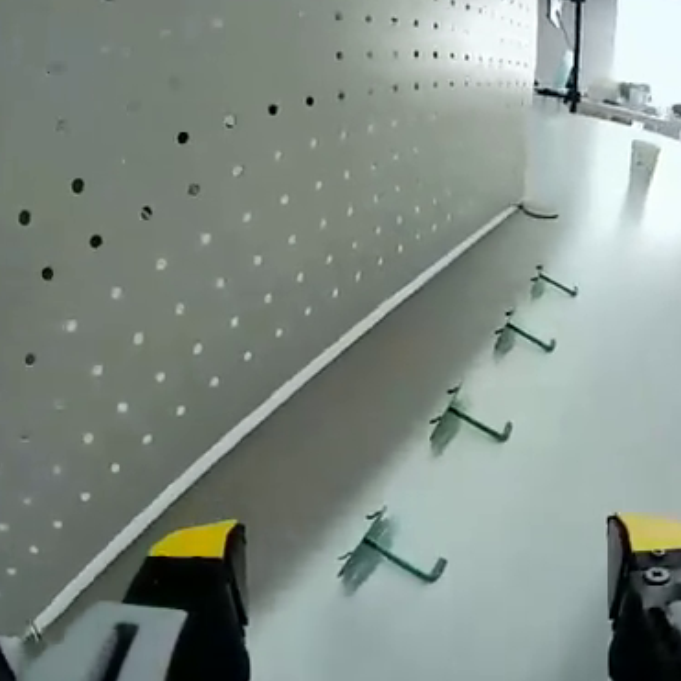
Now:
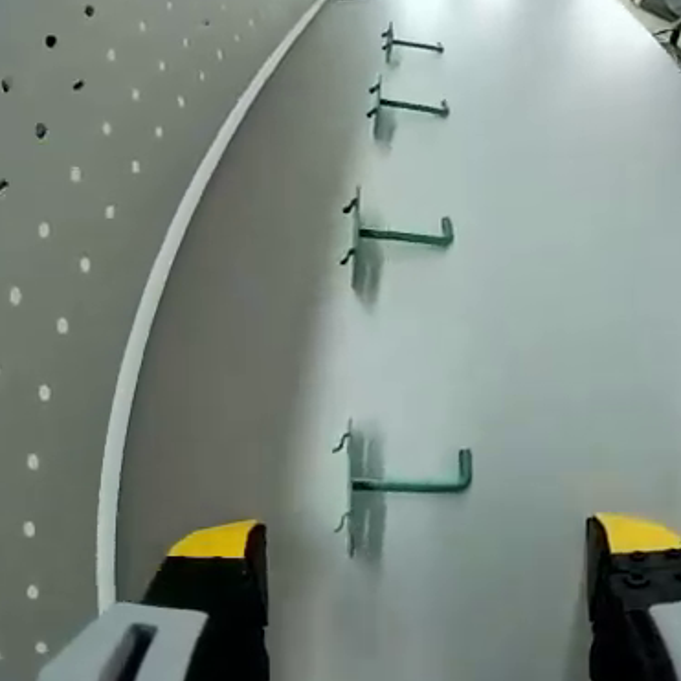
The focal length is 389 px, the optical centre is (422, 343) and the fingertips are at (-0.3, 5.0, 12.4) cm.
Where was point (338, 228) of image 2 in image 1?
[440, 399]
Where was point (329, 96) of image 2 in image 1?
[475, 305]
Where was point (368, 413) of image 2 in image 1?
[397, 511]
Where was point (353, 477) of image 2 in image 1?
[367, 536]
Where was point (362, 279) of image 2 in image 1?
[438, 438]
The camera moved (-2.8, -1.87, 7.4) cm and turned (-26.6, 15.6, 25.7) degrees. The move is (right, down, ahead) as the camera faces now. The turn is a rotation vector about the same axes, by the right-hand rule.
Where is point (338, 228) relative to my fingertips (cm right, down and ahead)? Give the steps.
Same point in image 1: (440, 399)
Lens distortion: too large to triangulate
Depth ~ 16.5 cm
Right of the camera ~ -3.7 cm
Down from the camera ~ -5.1 cm
Offset = (right, down, depth) - fingertips = (-3.7, -5.1, 16.5) - (-0.3, 5.0, 12.4) = (-3.4, -10.1, 4.1) cm
Between the fingers? no
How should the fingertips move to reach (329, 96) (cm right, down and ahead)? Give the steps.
Same point in image 1: (475, 305)
Lens distortion: too large to triangulate
Depth ~ 20.6 cm
Right of the camera ~ -5.9 cm
Down from the camera ~ -15.7 cm
Offset = (right, down, depth) - fingertips = (-5.9, -15.7, 20.6) - (-0.3, 5.0, 12.4) = (-5.6, -20.7, 8.2) cm
Between the fingers? no
